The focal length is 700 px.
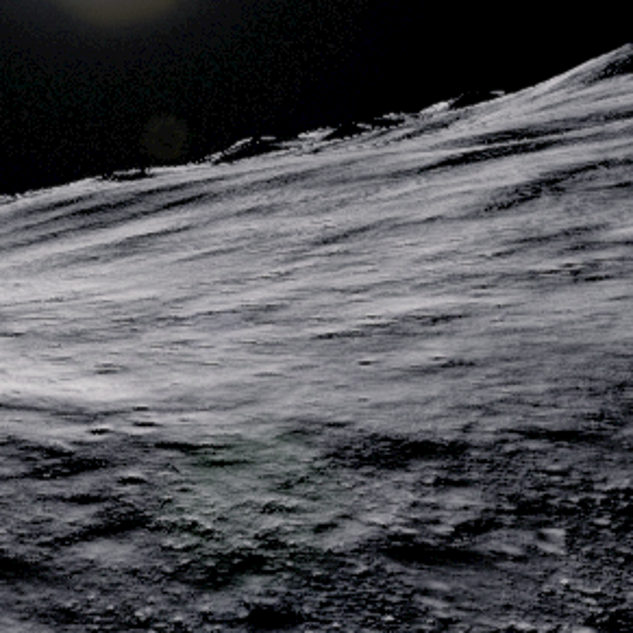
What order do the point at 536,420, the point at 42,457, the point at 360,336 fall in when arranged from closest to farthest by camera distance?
the point at 42,457 < the point at 536,420 < the point at 360,336

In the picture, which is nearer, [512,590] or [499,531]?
[512,590]

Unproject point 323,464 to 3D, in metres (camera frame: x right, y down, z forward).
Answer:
(-0.01, 2.48, 12.70)

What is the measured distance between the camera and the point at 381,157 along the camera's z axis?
263 feet

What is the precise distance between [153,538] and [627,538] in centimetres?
633

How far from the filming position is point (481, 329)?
1899cm

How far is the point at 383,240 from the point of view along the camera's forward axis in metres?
34.0

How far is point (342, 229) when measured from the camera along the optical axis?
39.7m

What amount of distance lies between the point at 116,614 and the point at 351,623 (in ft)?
9.39

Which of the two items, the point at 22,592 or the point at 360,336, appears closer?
the point at 22,592

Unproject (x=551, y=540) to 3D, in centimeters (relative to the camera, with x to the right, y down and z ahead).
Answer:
(295, 286, 1049)

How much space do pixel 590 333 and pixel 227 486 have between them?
9975 millimetres

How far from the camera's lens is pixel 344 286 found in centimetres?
2574

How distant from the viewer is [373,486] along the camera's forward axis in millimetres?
11938

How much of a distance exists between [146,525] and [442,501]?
14.6 ft

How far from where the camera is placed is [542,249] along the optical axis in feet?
89.1

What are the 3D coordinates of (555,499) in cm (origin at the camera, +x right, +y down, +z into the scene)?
(330, 254, 1142)

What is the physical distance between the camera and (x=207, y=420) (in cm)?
1463

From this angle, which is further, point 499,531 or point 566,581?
point 499,531

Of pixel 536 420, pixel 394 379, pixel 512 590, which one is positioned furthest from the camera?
pixel 394 379

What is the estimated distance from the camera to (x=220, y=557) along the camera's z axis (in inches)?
395

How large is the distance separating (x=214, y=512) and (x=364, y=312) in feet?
37.7

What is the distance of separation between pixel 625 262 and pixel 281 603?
18.3 metres
